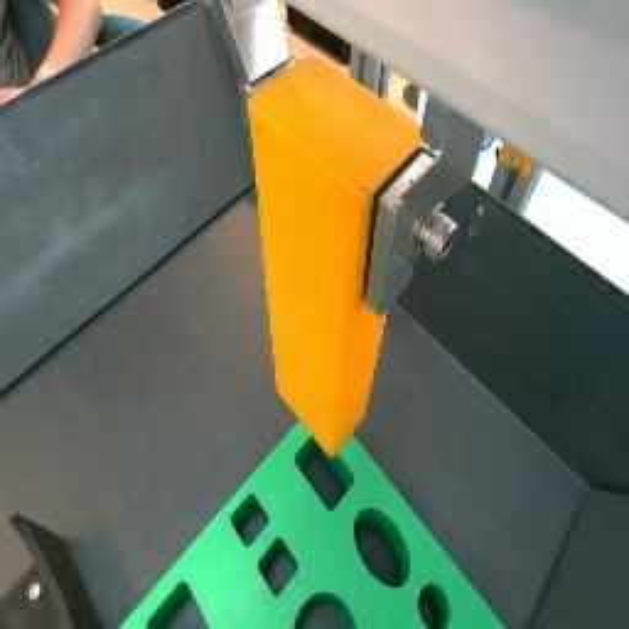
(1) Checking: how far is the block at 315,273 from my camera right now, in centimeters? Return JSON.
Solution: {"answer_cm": 14.4}
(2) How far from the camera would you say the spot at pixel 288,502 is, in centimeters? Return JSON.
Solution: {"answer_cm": 34.9}
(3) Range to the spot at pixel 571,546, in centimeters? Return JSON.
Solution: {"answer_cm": 36.5}
